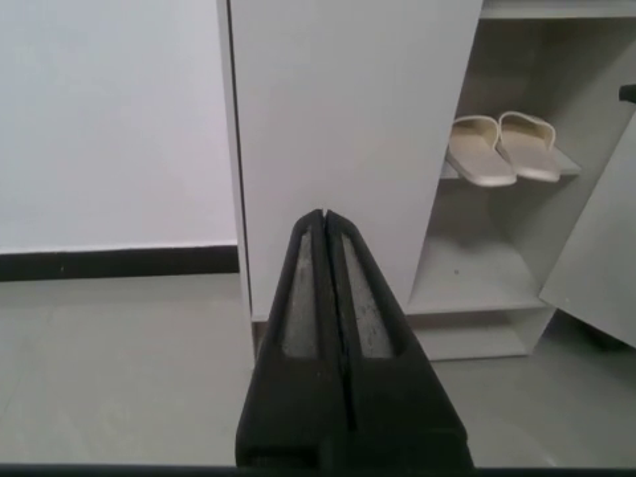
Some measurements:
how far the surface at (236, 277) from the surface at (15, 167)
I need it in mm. About 372 millimeters.
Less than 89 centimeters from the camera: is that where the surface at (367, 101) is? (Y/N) Y
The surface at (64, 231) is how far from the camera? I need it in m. It's 0.656 meters away.
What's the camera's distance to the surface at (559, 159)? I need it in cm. Close to 53.2 centimeters.
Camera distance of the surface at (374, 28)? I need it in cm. Approximately 35.0 centimeters.
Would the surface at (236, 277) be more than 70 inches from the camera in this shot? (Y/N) N
